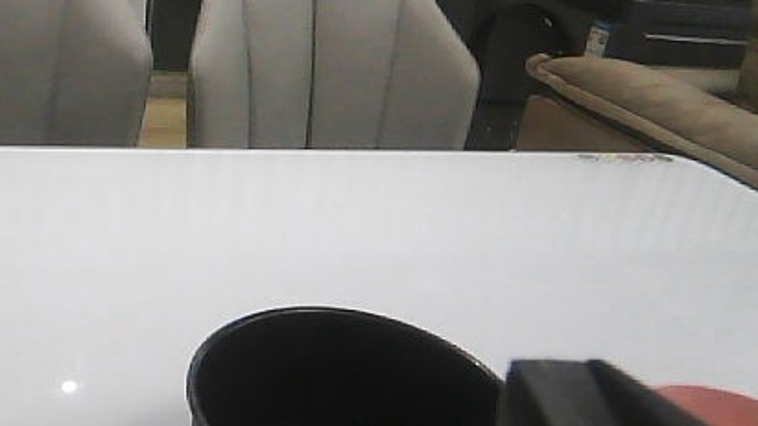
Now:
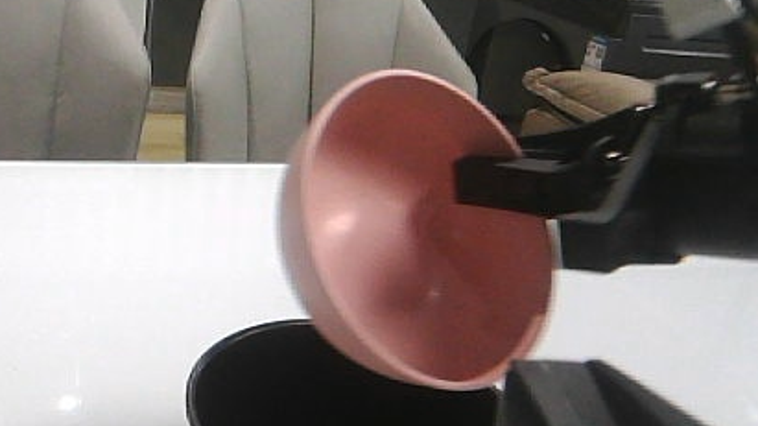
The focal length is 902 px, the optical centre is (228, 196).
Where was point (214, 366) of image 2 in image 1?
[216, 352]
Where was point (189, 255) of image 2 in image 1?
[190, 241]
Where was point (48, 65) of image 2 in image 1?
[49, 50]
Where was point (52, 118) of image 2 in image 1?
[53, 104]
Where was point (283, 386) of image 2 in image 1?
[283, 373]
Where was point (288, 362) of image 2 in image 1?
[289, 349]
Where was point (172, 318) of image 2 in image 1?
[173, 304]
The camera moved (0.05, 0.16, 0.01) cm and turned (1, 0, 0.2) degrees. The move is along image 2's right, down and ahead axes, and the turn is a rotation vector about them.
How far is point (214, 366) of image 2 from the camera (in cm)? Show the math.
In image 1: (216, 352)
Lens distortion: small
Corrected for the turn = (216, 352) rotated by (-1, 0, -0.2) degrees = (217, 368)
Disparity in x = 217 - 214 = 3 px, too small to triangulate
Estimated depth ~ 47.9 cm
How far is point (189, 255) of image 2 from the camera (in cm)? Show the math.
In image 1: (190, 241)
Lens distortion: small
Corrected for the turn = (190, 241) rotated by (-1, 0, -0.2) degrees = (190, 257)
Disparity in y = 257 - 255 = 2 px, too small to triangulate
Estimated depth ~ 77.5 cm
